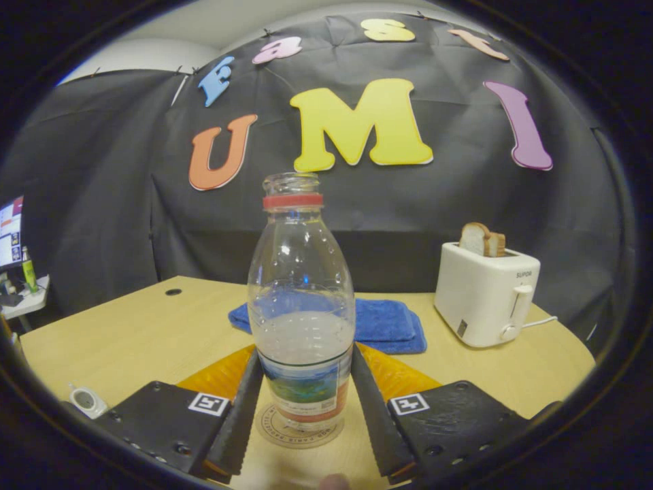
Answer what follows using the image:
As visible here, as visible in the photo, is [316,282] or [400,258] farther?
[400,258]

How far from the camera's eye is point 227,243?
70.1 centimetres

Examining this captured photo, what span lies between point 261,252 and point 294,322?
0.132 ft

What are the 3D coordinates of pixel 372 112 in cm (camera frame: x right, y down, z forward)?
(13.4, -41.5, 51.1)

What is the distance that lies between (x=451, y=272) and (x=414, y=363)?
8.14 inches

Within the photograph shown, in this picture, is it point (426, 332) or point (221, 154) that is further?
point (221, 154)

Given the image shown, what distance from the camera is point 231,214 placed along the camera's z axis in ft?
2.240

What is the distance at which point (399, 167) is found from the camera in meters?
0.515

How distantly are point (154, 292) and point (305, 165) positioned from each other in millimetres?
622

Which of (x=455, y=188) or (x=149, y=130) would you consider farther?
(x=149, y=130)

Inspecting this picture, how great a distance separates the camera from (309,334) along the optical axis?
95mm

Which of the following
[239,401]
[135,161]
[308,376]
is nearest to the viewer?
[239,401]

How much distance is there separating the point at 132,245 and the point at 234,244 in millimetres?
543

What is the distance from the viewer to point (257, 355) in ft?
0.370

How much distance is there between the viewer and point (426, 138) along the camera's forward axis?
0.479 meters

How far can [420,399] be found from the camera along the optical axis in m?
0.062

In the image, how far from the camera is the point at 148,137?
72.3cm

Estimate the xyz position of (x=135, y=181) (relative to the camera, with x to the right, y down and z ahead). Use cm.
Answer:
(-84.7, -36.4, 70.5)

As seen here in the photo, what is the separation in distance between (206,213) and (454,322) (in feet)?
2.643

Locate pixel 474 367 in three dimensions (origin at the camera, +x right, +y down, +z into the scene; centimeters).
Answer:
(21.0, 17.8, 21.2)

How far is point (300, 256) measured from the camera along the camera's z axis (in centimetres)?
10.0

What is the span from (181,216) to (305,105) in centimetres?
64.1

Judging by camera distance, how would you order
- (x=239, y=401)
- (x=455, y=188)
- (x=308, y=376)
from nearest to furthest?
(x=239, y=401)
(x=308, y=376)
(x=455, y=188)
